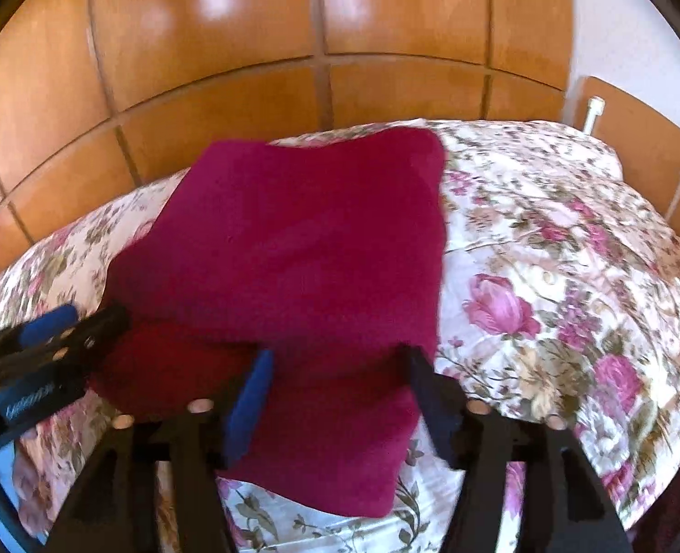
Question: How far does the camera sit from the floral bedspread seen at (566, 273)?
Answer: approximately 19.2 cm

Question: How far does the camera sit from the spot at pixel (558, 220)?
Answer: approximately 24.9 cm

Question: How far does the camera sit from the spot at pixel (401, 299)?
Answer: approximately 11.9 cm

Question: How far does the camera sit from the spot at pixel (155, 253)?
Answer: approximately 13.2 cm

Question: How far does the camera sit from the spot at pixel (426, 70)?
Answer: approximately 42.4 cm

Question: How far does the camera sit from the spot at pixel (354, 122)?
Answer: approximately 47.8 cm

